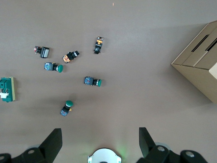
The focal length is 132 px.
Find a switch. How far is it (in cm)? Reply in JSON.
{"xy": [6, 89], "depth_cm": 62.8}
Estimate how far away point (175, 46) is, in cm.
61.7
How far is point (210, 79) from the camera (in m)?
0.430
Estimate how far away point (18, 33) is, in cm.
61.2
